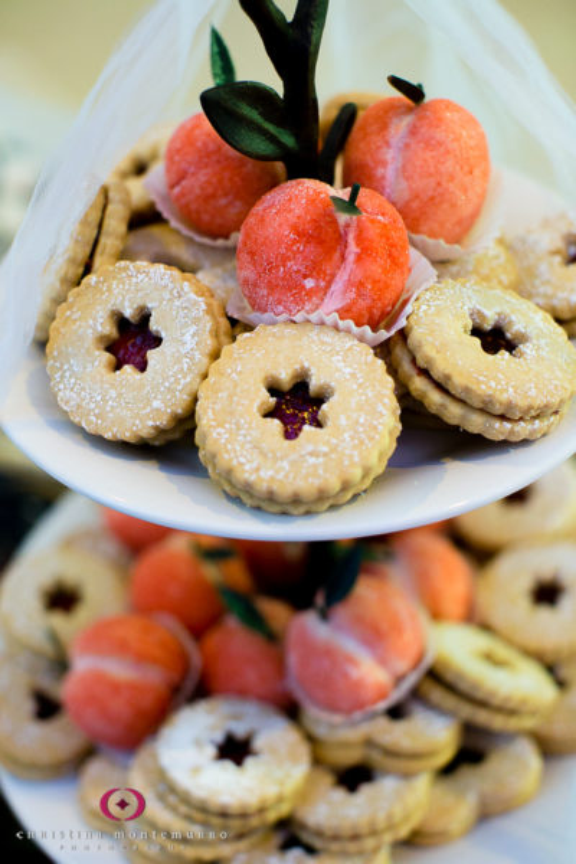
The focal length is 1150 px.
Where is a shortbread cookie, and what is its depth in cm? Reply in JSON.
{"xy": [295, 418], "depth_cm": 30.3}
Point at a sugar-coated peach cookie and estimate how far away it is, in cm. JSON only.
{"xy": [323, 254], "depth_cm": 30.7}
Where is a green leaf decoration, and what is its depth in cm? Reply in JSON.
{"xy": [249, 120], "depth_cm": 30.4}
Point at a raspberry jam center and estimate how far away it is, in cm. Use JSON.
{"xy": [295, 409], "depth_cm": 30.5}
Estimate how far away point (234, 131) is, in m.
0.302
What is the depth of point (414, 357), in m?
0.316
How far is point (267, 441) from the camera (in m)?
0.294
